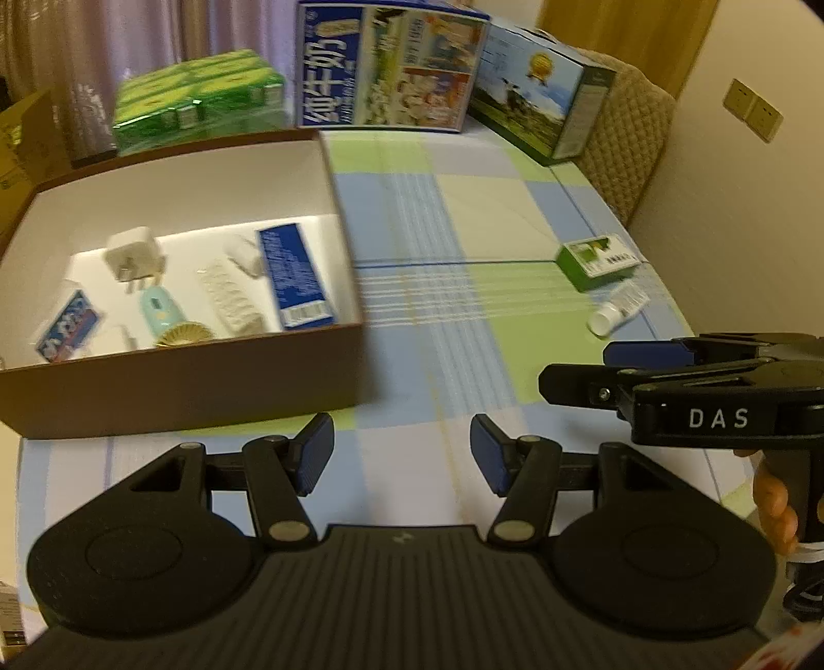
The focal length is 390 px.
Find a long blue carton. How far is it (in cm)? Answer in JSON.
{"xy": [296, 275], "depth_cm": 29.4}
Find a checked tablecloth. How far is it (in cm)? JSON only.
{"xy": [463, 217], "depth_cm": 47.2}
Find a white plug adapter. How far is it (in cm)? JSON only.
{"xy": [134, 254], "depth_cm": 31.8}
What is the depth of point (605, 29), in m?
0.552
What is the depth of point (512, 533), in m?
0.060
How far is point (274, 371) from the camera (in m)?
0.229
